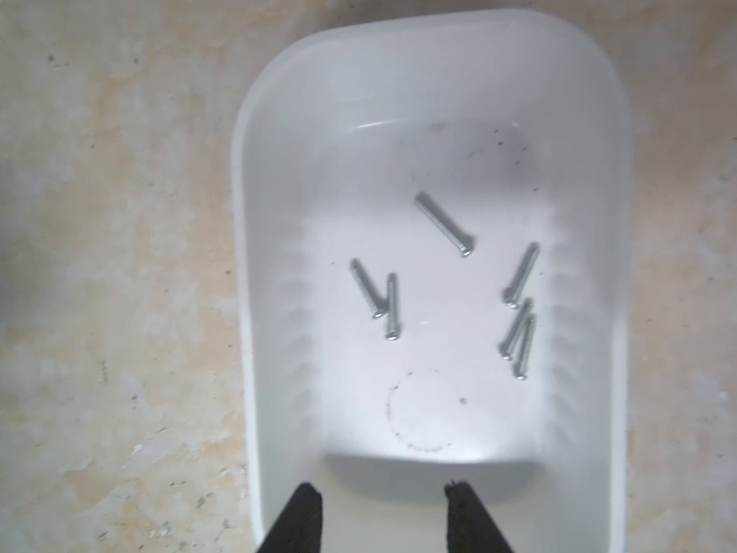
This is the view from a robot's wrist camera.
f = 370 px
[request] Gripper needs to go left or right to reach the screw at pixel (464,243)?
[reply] right
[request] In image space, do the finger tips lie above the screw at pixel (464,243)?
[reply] no
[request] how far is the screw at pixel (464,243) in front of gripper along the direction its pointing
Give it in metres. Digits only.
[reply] 0.14
